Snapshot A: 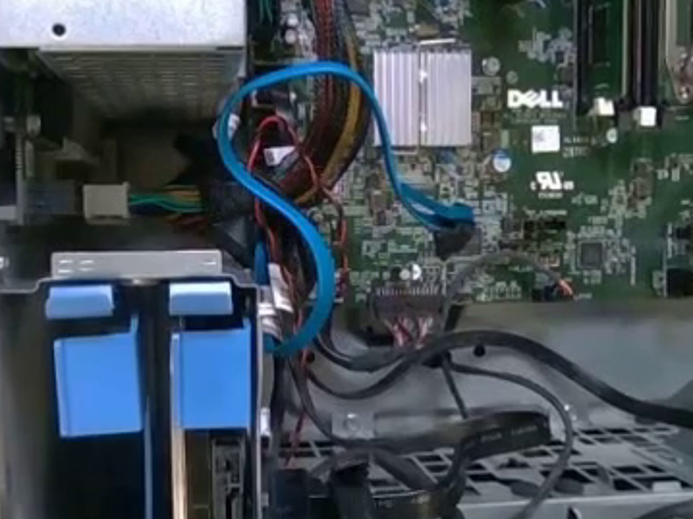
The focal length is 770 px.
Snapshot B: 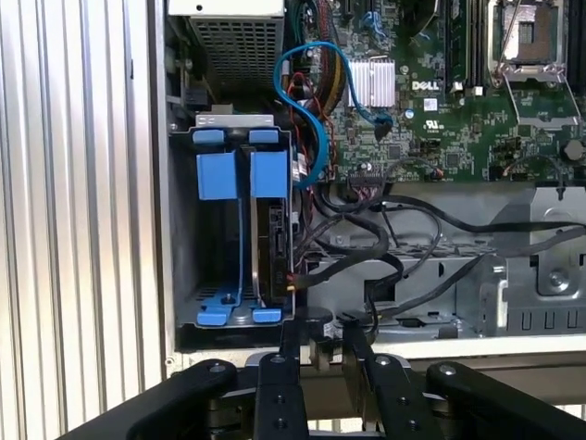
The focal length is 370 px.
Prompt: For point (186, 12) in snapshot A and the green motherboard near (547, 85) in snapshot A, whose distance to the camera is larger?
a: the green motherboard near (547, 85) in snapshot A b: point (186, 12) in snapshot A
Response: a

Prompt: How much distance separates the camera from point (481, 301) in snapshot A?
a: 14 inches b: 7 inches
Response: a

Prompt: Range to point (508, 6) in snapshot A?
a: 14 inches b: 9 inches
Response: a

